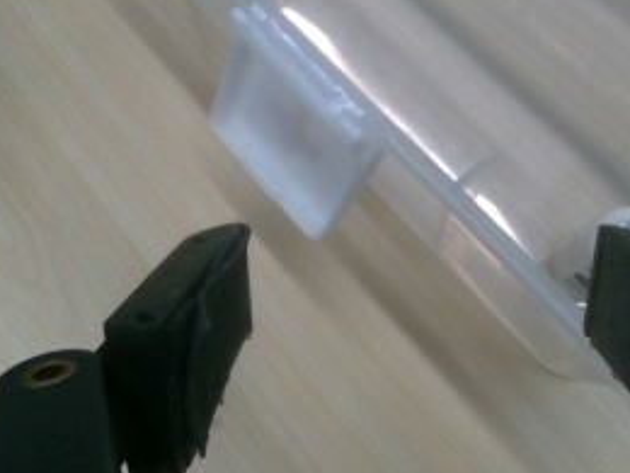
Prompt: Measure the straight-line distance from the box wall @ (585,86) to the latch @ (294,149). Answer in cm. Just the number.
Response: 16.0

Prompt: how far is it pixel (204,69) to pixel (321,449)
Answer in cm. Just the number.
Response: 19.8

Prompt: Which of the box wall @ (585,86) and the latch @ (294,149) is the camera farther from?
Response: box wall

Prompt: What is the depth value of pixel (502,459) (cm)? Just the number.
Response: 22.2

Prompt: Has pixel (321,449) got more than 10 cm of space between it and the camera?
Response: Yep

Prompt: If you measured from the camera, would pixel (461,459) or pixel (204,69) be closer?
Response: pixel (461,459)

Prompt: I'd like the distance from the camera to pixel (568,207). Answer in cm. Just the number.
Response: 24.0

